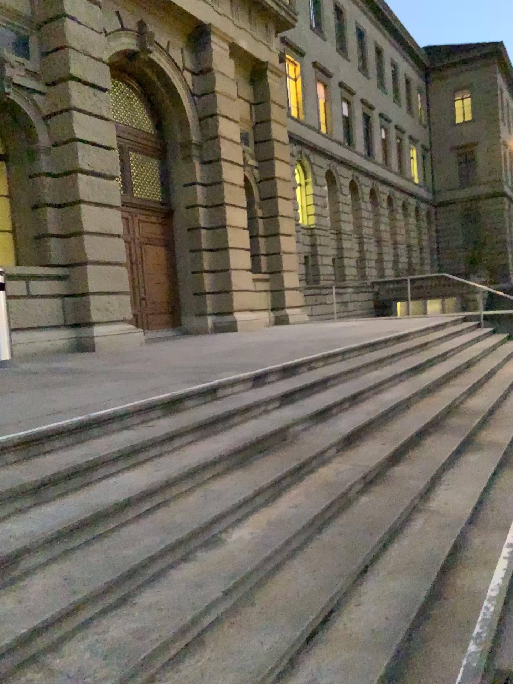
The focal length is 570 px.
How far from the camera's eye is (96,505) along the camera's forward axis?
2664 mm

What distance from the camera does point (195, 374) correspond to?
470 cm

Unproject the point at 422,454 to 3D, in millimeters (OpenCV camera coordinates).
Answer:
(1326, 951, 4520)

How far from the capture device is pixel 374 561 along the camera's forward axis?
2.98 m

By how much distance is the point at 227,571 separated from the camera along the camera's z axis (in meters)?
2.47

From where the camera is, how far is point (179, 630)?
2.17 meters

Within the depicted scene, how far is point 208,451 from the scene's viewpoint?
3.48 meters

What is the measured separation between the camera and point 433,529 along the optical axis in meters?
3.42

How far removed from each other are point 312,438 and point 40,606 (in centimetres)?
237

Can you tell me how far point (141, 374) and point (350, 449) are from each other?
181 centimetres

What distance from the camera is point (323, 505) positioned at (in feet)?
11.0

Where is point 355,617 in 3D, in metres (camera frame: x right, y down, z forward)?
(0.44, 1.25, 2.52)

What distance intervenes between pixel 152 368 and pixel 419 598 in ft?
9.64

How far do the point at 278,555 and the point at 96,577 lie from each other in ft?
3.02

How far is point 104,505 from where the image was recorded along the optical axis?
2.69 meters

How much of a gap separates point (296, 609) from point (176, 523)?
70cm

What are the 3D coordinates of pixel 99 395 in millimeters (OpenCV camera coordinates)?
(-1109, 432, 4031)

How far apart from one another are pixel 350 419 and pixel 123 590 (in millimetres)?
2521
